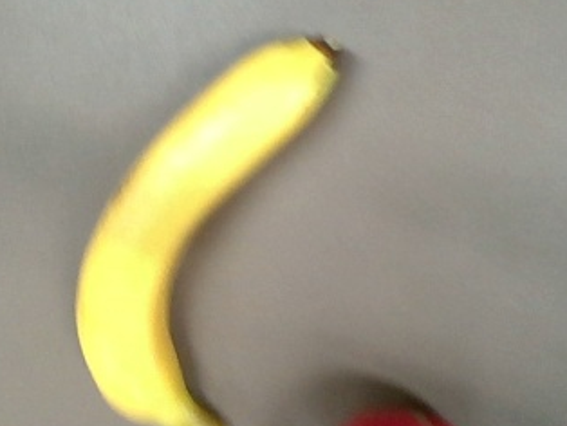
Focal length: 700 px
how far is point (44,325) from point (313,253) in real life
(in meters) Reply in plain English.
Measured in 3D, the distance from point (313,253) to point (44,325) is 0.138m.
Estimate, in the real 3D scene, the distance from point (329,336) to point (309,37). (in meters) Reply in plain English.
The vector from point (329,336) to point (309,37) has a length of 0.133m.
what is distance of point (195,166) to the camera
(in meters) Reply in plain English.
In this image, the depth of point (195,166) is roughly 0.279m.
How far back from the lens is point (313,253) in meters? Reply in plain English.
Point (313,253) has a depth from the camera of 0.315m.
